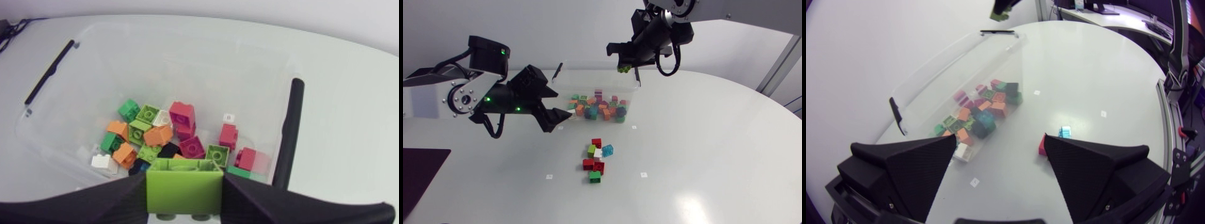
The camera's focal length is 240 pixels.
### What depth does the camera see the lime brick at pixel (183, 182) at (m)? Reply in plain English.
It's about 0.095 m away.

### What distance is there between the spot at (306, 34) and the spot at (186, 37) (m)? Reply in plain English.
Somewhere around 0.363 m.

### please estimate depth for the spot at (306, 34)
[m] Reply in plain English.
About 0.502 m.

